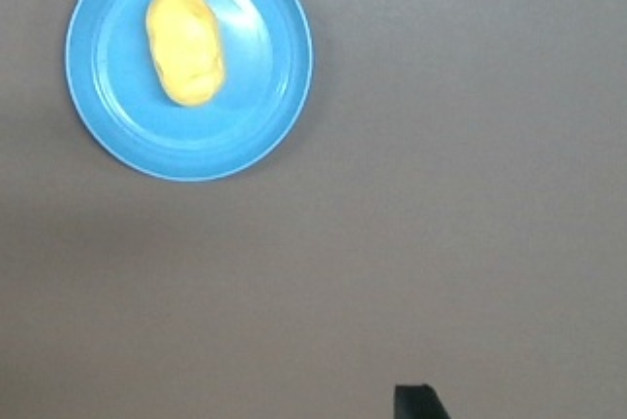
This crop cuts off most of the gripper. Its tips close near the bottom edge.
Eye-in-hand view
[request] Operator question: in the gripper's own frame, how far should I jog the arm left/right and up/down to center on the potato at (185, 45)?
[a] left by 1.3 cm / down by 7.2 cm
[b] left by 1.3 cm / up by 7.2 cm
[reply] [b]
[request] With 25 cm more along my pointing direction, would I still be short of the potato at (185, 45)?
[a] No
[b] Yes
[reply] [b]
